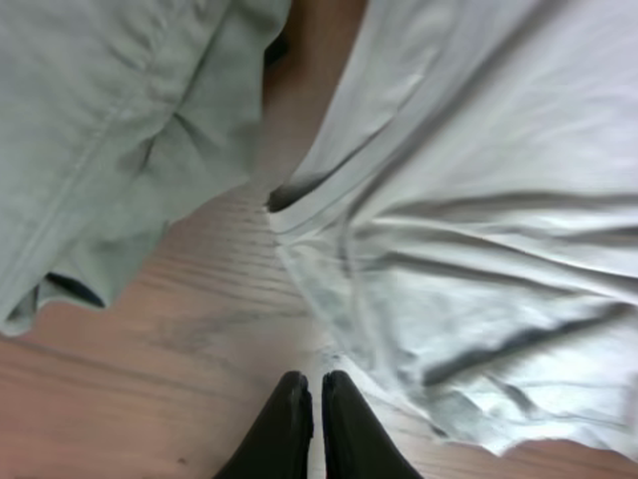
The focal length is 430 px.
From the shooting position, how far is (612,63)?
0.671 feet

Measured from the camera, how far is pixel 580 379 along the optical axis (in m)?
0.27

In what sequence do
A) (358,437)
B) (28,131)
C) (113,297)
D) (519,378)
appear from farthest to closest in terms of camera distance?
(519,378) > (113,297) > (28,131) > (358,437)

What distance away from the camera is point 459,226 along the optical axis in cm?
24.1

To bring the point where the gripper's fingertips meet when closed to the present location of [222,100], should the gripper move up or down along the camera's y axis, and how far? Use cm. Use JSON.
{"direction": "up", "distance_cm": 8.2}

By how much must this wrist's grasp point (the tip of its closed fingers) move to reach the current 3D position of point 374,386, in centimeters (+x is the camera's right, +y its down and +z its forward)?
(3.8, 6.3, 19.0)

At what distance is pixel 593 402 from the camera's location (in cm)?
27.2

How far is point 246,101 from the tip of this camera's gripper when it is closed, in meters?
0.10

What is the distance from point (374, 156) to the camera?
0.761 feet

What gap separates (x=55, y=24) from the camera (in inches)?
4.35

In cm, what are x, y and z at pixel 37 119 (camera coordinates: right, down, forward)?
(-8.0, -3.4, 12.1)

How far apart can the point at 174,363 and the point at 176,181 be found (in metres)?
0.18

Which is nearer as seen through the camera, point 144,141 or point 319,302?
point 144,141

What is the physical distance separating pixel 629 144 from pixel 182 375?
0.986ft

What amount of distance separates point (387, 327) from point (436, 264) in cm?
5.2

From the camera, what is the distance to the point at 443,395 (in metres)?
0.28

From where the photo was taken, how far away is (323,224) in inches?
9.80

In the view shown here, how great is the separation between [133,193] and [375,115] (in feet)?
0.42

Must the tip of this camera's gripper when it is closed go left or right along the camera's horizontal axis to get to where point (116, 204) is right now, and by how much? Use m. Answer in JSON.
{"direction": "left", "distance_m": 0.068}

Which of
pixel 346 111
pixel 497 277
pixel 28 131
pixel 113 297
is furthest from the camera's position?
pixel 497 277

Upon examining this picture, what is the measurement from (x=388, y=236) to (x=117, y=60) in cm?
16.8

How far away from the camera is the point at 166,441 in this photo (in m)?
0.32

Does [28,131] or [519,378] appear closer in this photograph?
[28,131]

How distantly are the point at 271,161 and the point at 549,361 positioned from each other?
0.21 m

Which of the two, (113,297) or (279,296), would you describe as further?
(279,296)

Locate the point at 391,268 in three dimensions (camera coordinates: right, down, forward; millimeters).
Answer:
(42, 17, 255)

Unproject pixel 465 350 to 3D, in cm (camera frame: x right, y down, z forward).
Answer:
(9.1, 6.9, 26.9)
